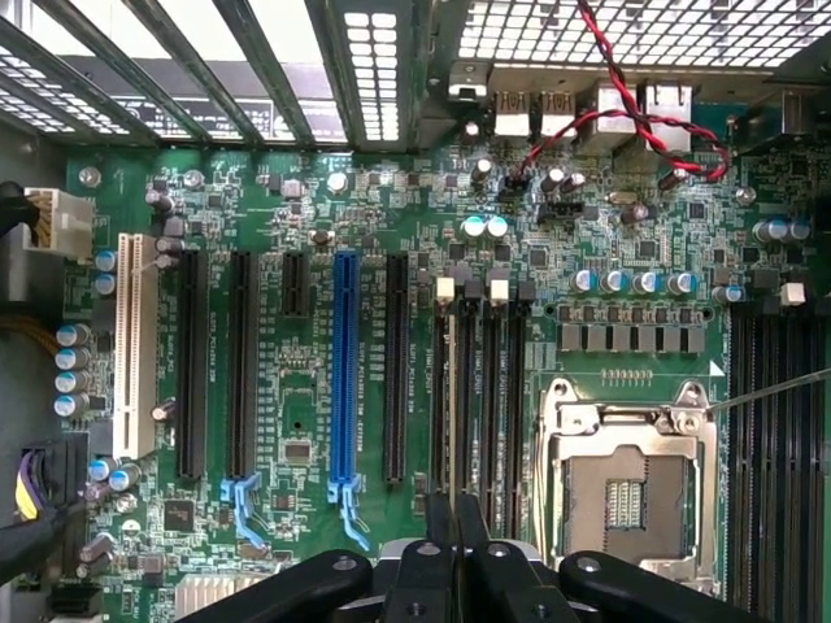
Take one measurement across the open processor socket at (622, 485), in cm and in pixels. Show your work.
Physical size ≈ 7.6 cm
Endpoints: (536, 483), (715, 488)
Size in pixels = sqrt((715 - 536)^2 + (488 - 483)^2) = 179 px
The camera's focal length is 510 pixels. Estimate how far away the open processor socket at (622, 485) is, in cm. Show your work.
Distance from the camera = focal length * physical size / size in pixels = 510 * 7.6 / 179 = 21.7 cm
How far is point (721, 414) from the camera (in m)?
0.212
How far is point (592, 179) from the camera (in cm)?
21.2
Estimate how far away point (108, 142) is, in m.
0.204
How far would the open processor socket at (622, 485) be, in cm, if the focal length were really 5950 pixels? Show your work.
Distance from the camera = focal length * physical size / size in pixels = 5950 * 7.6 / 179 = 252.6 cm
